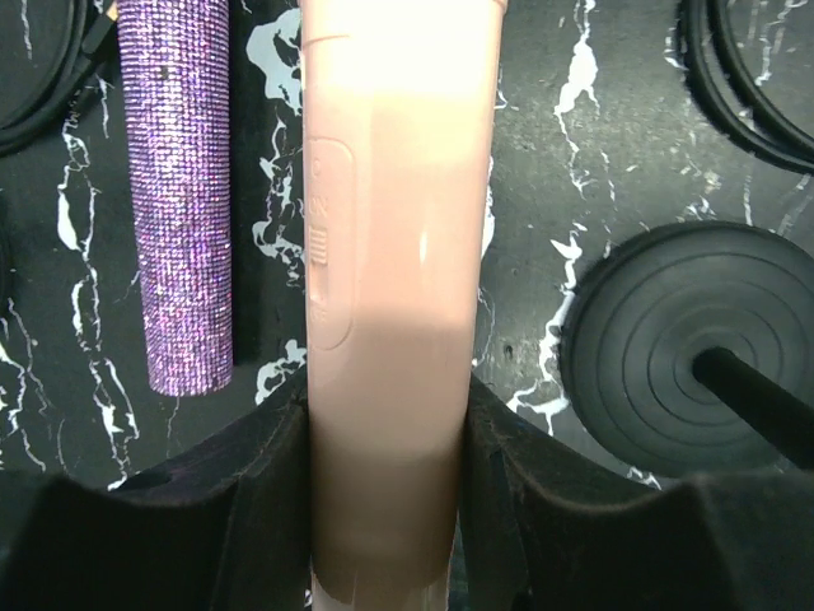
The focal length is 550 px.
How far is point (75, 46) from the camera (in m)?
0.239
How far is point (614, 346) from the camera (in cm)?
22.9
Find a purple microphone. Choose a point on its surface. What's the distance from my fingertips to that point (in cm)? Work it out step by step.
Where the fingertips would meet: pixel (385, 376), depth: about 14.9 cm
Purple microphone: pixel (173, 31), depth: about 19.9 cm
Forward = object depth - fingertip depth = 19.9 - 14.9 = 5.0 cm
Right of the fingertips: about -7.8 cm
Down from the fingertips: about -12.0 cm
Distance = sqrt(forward^2 + right^2 + down^2) = sqrt(5.0^2 + (-7.8)^2 + (-12.0)^2) = 15.2 cm
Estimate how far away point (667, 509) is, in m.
0.038
